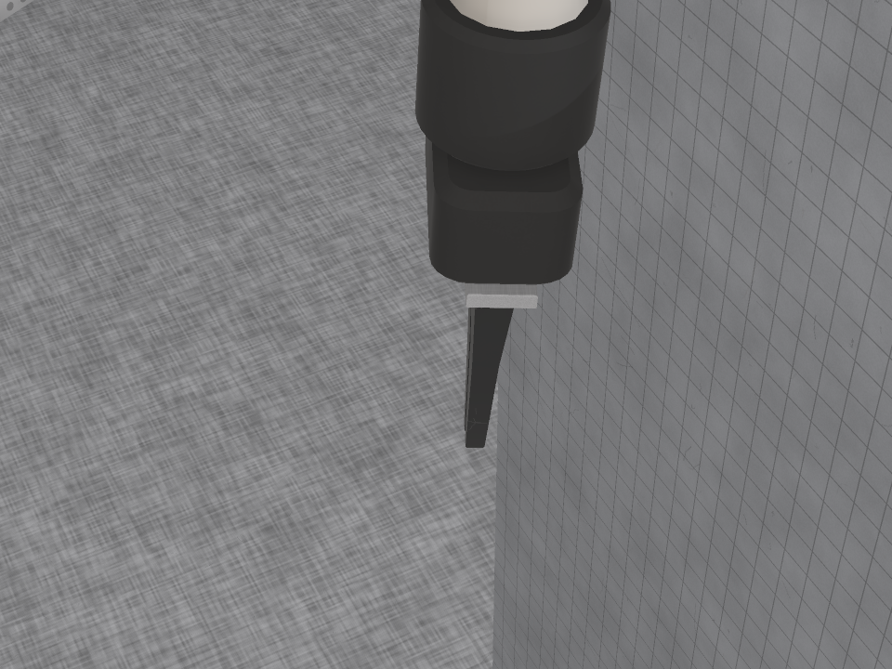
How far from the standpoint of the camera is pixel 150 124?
2.575 m

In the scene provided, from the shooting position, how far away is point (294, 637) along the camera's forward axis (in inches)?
74.86

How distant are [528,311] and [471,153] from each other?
1.822ft

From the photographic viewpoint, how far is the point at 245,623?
6.285 ft

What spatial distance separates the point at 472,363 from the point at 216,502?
145.8 cm

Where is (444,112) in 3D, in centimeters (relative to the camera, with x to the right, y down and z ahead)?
(0.0, -7.0, 54.1)

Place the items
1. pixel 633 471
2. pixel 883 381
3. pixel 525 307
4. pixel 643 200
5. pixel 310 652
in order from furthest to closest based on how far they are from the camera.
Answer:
pixel 310 652 > pixel 633 471 > pixel 643 200 > pixel 883 381 > pixel 525 307

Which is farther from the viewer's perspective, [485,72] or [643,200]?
[643,200]

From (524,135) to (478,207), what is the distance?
0.027 meters

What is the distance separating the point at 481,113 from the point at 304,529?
152.0 centimetres

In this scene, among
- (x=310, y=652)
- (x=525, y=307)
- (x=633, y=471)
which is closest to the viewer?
(x=525, y=307)

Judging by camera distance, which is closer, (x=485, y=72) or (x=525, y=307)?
(x=485, y=72)

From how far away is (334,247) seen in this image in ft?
7.780

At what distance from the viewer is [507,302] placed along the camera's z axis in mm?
568

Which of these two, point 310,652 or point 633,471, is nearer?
point 633,471

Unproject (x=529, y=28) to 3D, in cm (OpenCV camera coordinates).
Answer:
(2.5, -9.2, 51.8)

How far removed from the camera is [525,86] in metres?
0.524

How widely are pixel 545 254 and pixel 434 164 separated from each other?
0.152 ft

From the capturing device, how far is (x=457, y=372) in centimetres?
219.6

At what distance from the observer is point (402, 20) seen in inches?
108.98

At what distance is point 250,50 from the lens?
2712 mm

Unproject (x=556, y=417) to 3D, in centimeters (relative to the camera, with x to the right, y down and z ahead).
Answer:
(7.1, 5.4, 111.3)

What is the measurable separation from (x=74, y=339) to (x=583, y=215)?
1.392m
